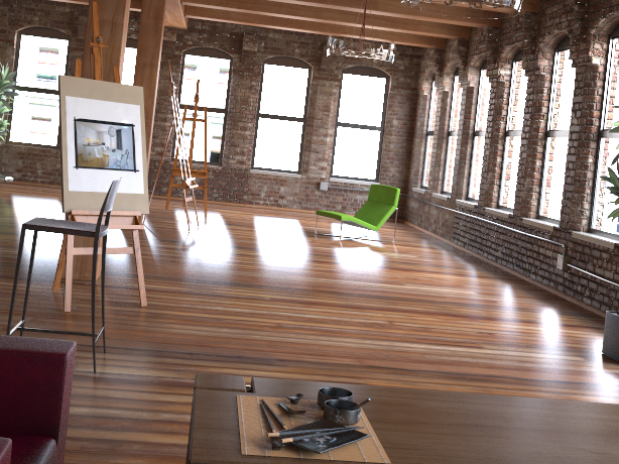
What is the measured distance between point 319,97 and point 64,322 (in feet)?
37.1

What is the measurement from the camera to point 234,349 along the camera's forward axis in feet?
18.0

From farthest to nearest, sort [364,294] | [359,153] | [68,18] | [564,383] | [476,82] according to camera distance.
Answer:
[359,153] → [68,18] → [476,82] → [364,294] → [564,383]

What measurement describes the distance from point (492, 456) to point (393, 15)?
400 inches

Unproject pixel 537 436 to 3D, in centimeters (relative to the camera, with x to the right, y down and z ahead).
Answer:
(63, 56, 250)

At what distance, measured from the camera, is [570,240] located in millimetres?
9118

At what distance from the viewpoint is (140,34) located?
37.1 ft

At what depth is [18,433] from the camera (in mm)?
2664

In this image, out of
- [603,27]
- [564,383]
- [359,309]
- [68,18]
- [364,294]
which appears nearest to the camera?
[564,383]

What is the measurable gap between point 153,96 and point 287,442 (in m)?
9.70

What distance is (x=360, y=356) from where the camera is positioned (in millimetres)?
5642

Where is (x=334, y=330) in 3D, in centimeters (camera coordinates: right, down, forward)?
(17, 68, 634)

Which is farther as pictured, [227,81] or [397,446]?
[227,81]

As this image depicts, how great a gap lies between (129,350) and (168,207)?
9587mm

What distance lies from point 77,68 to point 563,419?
4.61m

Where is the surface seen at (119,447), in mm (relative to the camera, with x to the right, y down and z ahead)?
(-752, 847, 3667)

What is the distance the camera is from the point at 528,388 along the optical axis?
17.3 feet

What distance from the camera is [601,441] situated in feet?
8.25

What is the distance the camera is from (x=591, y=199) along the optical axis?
29.5 feet

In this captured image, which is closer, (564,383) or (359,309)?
(564,383)

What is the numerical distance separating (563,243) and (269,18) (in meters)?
7.05

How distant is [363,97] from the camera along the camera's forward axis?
16.7 m
